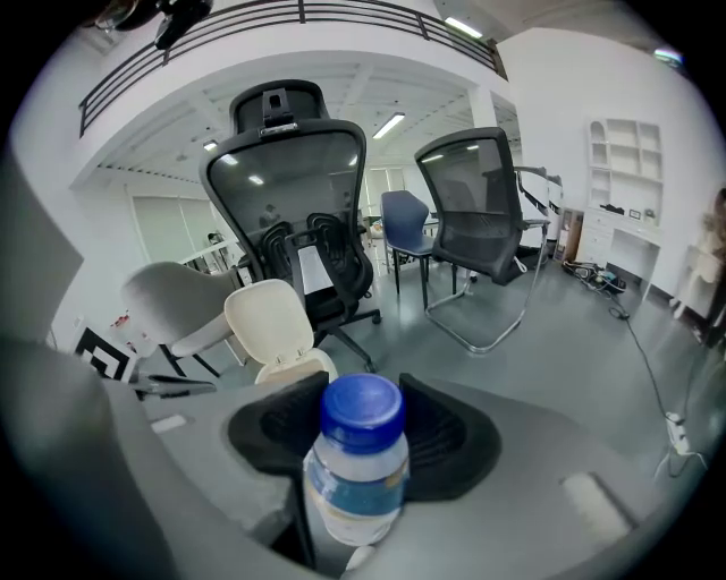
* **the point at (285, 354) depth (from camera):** 44 centimetres
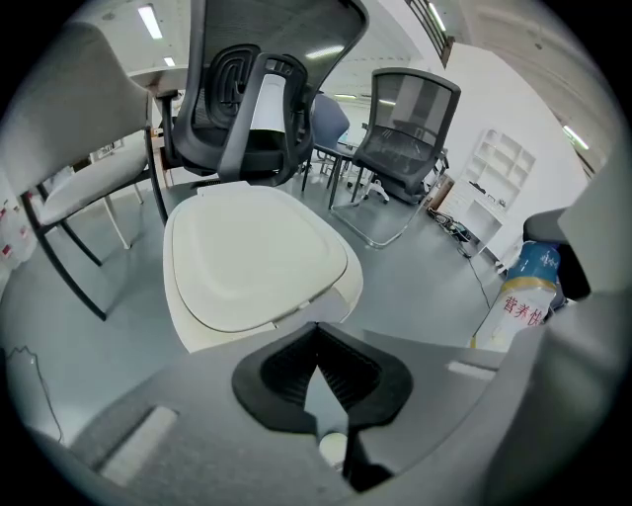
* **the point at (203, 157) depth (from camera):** 30 centimetres
